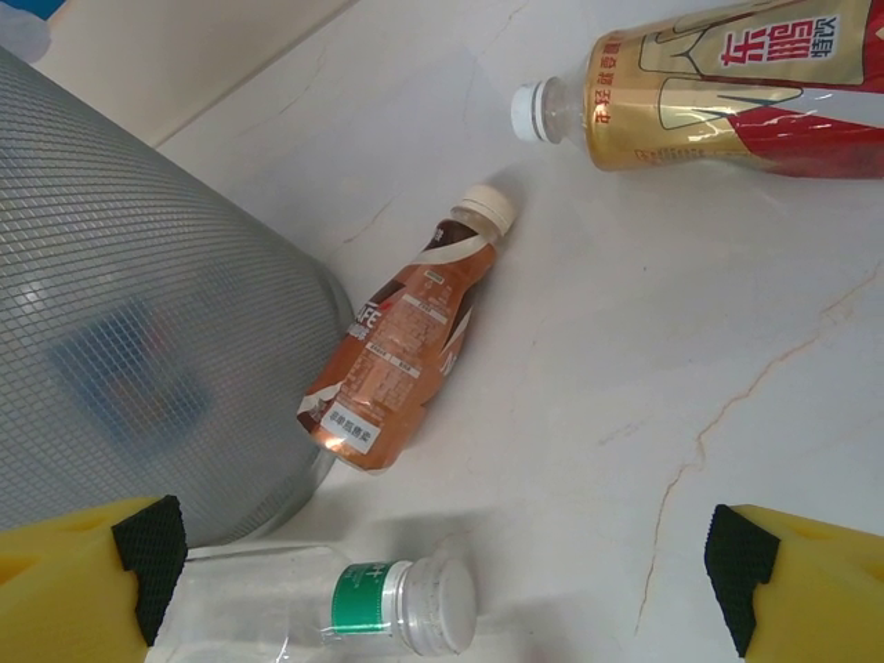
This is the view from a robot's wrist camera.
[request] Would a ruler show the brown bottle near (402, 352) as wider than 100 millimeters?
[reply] No
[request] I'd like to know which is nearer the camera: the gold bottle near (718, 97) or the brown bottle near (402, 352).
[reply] The gold bottle
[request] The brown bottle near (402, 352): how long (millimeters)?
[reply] 163 millimeters
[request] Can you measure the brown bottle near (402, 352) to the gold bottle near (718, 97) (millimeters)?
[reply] 174 millimeters
